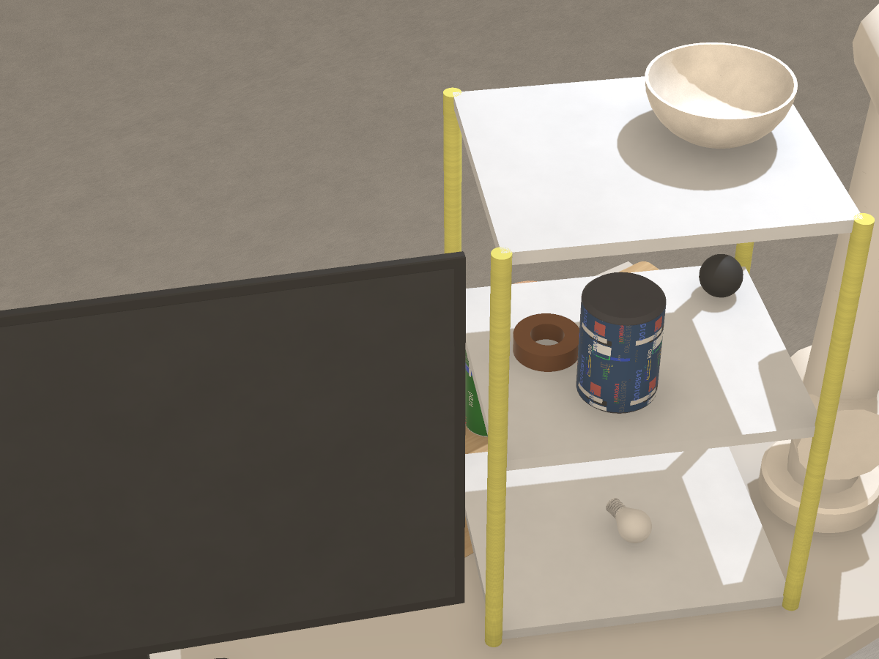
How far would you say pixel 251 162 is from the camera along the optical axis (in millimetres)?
3399

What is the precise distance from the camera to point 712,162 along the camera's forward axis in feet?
4.500

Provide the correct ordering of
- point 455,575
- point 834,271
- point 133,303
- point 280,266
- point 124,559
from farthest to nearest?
point 280,266 → point 834,271 → point 455,575 → point 124,559 → point 133,303

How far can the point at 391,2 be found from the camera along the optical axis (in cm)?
395.1

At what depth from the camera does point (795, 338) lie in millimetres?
2934

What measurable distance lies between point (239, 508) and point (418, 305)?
23.5 centimetres

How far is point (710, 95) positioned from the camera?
1.437 m

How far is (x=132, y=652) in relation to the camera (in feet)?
4.523

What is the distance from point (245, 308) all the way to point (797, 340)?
1.921m

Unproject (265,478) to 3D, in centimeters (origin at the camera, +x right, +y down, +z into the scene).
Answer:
(-13.8, 11.8, 128.5)

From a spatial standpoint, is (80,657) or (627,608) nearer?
(80,657)

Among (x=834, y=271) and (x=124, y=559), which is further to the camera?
(x=834, y=271)

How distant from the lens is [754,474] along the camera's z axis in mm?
1739

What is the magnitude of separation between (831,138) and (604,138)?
85.92 inches

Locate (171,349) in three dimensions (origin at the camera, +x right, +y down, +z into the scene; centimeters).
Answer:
(-19.7, 1.5, 118.6)

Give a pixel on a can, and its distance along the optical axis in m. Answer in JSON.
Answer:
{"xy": [620, 342], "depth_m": 1.404}

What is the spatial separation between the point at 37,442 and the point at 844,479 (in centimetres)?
84.6

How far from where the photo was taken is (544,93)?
4.795 feet
